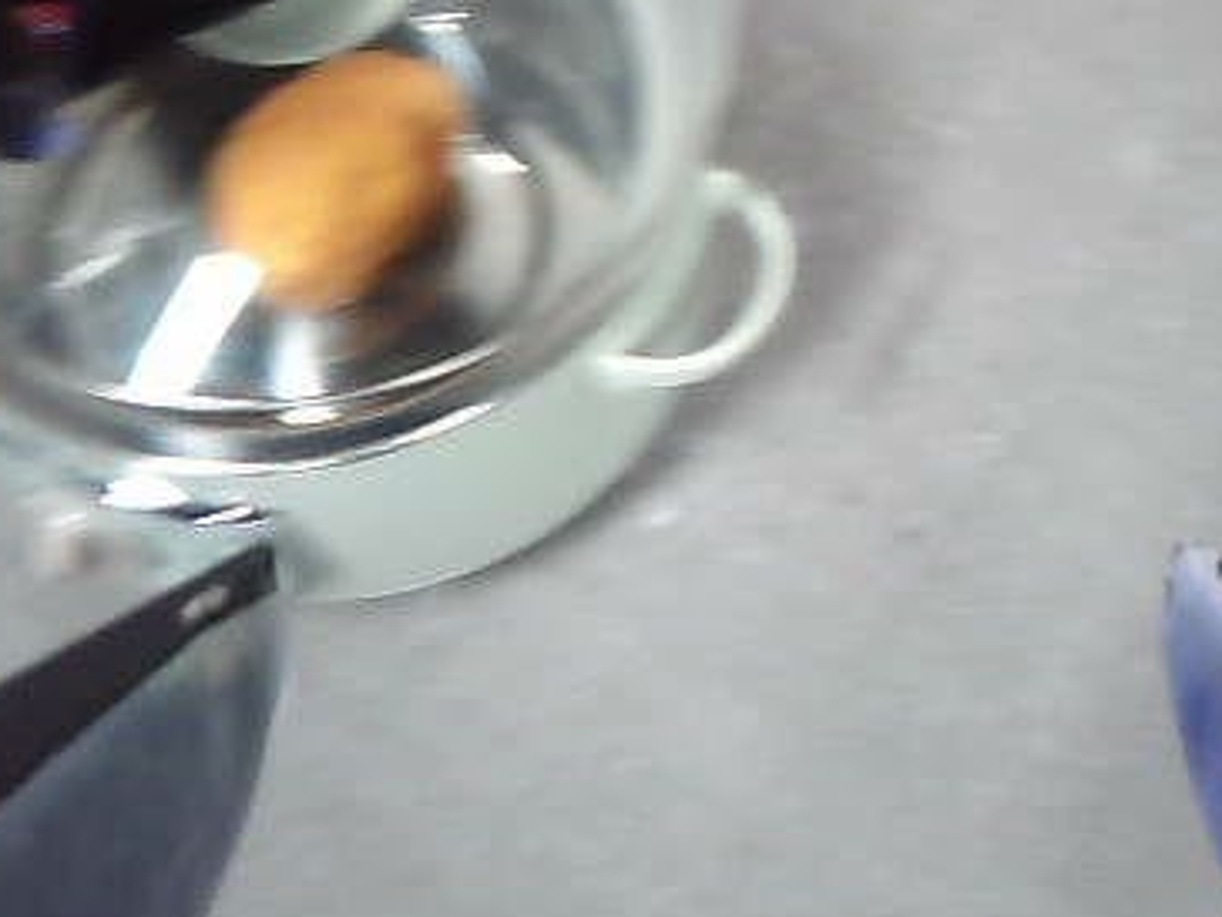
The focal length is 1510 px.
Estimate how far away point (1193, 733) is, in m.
0.12
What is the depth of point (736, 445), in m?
0.54
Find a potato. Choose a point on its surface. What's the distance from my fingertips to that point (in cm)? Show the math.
Where the fingertips would meet: at (730, 583), depth ~ 13.4 cm
Potato: at (327, 176), depth ~ 46.8 cm
Forward = object depth - fingertip depth = 46.8 - 13.4 = 33.4 cm
Right of the fingertips ~ -12.5 cm
Down from the fingertips ~ -6.1 cm
Distance = sqrt(forward**2 + right**2 + down**2) = sqrt(33.4**2 + (-12.5)**2 + (-6.1)**2) = 36.2 cm
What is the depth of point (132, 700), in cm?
9.9
